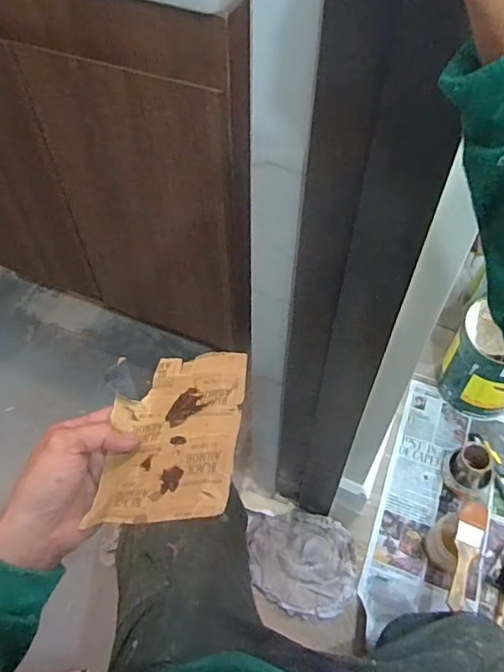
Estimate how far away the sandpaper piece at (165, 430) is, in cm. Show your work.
Opposite edges: (163, 358), (163, 522)
Real size: about 12.7 cm
Size in pixels = 522 - 358 = 164 px
Focal length: about 540 px
Depth = focal length * real size / size in pixels = 540 * 12.7 / 164 = 41.8 cm
